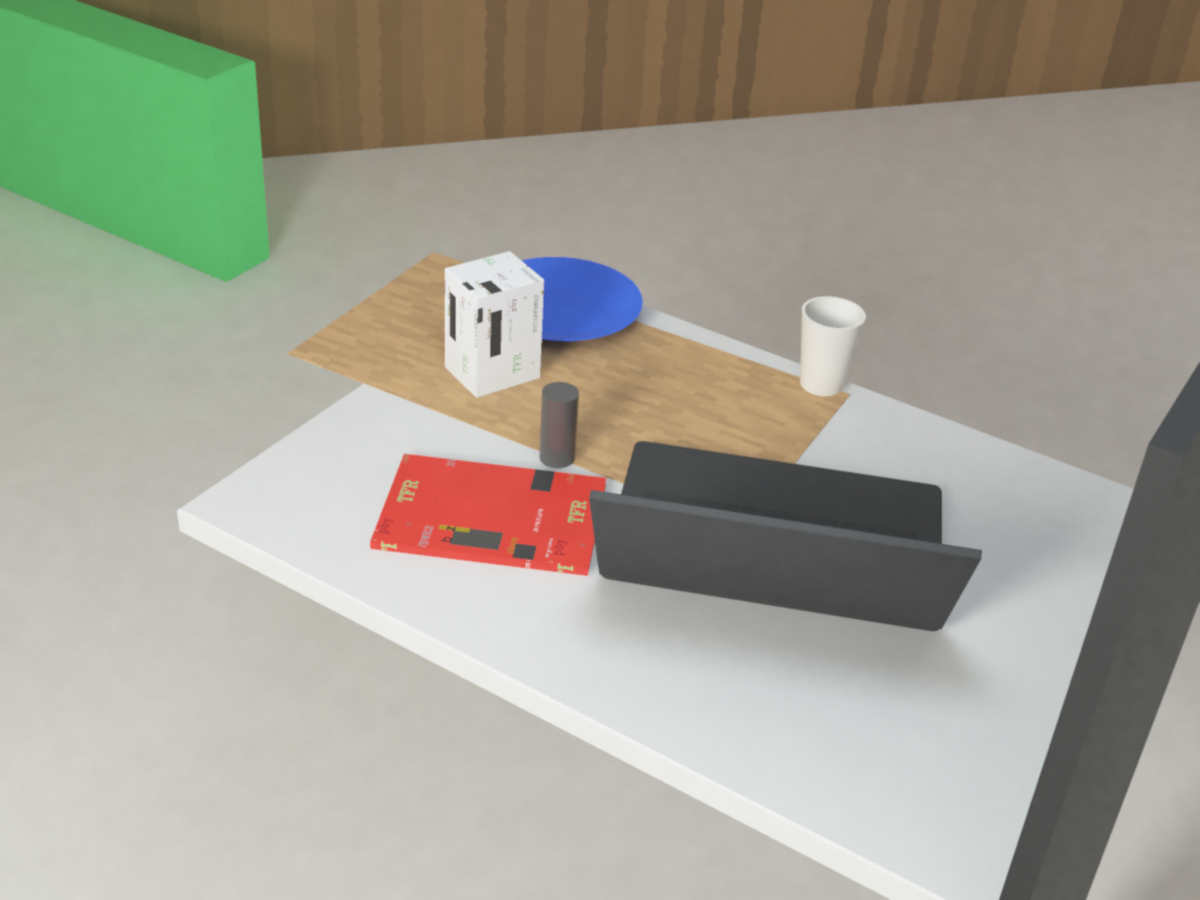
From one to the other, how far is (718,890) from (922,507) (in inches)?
34.88

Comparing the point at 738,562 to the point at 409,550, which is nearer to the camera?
the point at 738,562

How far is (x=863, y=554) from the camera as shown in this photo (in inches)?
48.61

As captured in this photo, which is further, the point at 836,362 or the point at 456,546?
the point at 836,362

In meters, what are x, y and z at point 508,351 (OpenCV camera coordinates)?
(-0.096, -0.104, 1.627)

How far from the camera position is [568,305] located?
179.4cm

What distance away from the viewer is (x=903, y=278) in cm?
363.6

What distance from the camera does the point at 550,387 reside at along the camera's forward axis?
1518 mm

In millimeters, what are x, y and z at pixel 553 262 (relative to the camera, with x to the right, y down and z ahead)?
(-56, -224, 1843)

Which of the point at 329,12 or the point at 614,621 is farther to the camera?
the point at 329,12

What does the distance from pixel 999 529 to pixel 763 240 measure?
91.22 inches

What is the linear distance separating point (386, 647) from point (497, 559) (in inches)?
45.83

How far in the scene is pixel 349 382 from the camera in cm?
315.0

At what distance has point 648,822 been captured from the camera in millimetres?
2266

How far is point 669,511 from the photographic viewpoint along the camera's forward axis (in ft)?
4.019

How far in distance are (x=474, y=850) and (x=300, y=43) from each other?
2.318 metres

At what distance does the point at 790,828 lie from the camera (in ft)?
3.928

